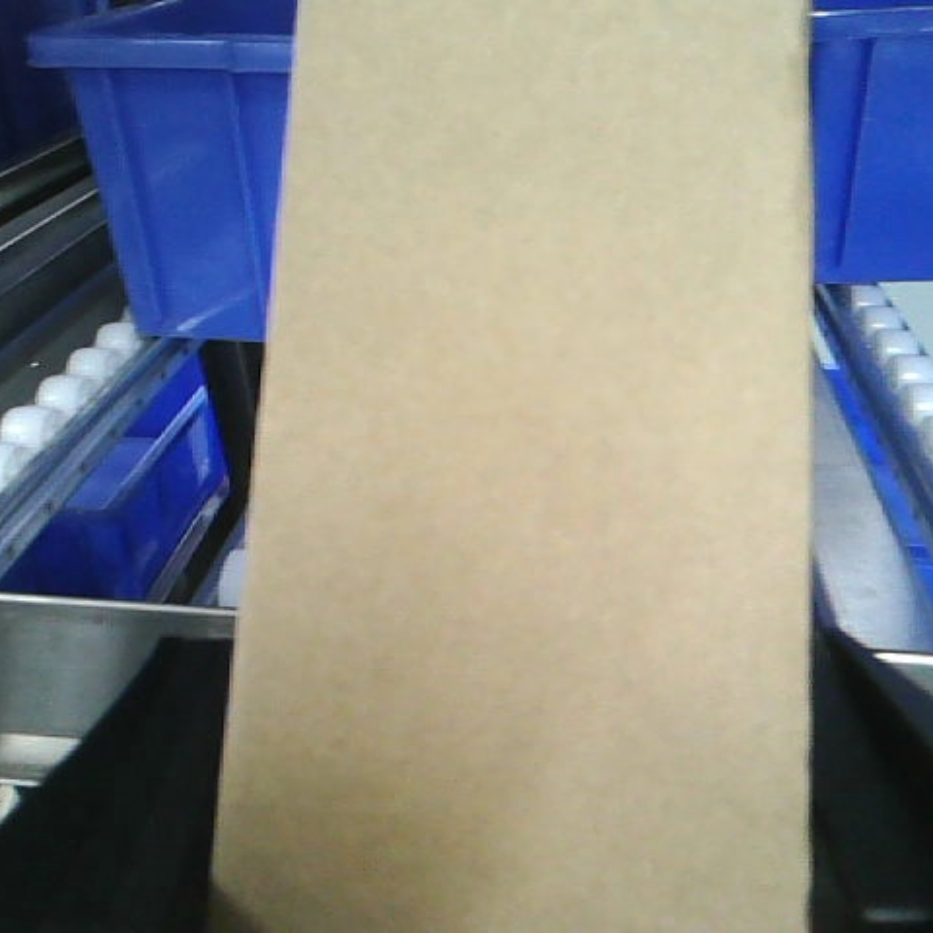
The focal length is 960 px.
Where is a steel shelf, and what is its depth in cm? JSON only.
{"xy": [24, 630], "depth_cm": 34.6}
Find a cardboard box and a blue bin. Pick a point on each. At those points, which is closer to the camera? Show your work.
Cardboard box: pixel (527, 488), depth: about 8.3 cm
Blue bin: pixel (187, 175), depth: about 53.5 cm
Depths: 8.3 < 53.5
Closer: cardboard box
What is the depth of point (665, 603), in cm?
8.1
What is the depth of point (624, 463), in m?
0.08
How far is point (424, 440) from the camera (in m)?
0.08
